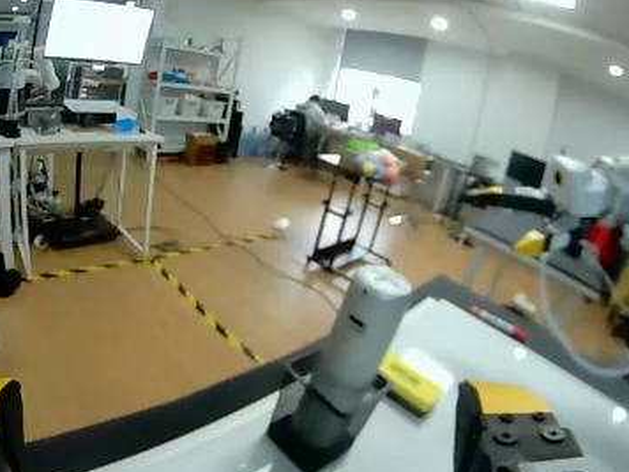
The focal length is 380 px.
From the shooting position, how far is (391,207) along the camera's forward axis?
457.4cm

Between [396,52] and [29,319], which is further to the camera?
[396,52]

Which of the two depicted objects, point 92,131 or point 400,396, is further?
point 92,131

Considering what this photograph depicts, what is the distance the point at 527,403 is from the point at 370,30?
6140mm

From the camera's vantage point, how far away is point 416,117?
506.9 centimetres

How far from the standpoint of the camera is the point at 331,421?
28.7 cm

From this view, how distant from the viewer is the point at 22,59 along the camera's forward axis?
178.2 cm

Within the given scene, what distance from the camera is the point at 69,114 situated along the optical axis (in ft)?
5.58

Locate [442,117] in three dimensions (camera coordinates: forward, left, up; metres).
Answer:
(4.841, -1.836, 1.605)

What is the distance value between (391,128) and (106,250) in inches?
167.45

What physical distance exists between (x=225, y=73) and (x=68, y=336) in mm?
4366

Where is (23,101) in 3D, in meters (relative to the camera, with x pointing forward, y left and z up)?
(1.985, 2.068, 0.995)

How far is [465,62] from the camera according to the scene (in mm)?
4470

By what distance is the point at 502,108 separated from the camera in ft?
14.10

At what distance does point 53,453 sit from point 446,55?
5.57m

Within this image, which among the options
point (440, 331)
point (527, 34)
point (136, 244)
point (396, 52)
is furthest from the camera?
point (396, 52)

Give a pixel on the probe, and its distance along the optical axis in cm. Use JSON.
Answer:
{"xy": [363, 338], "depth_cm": 27.1}

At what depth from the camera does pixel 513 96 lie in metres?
4.17
